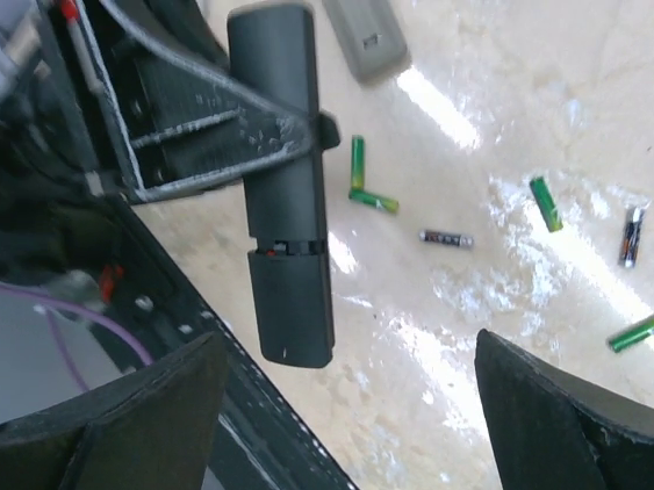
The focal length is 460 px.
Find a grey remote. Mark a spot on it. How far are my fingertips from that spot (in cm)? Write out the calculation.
Where the fingertips would meet: pixel (349, 340), depth ≈ 14.9 cm
Grey remote: pixel (366, 26), depth ≈ 36.2 cm
Forward = object depth - fingertip depth = 36.2 - 14.9 = 21.3 cm
Right of the fingertips ≈ 1.1 cm
Down from the fingertips ≈ -22.5 cm
Distance = √(forward² + right² + down²) = √(21.3² + 1.1² + (-22.5)²) = 31.0 cm
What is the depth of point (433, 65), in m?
0.370
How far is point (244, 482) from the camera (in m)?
0.440
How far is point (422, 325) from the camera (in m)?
0.387
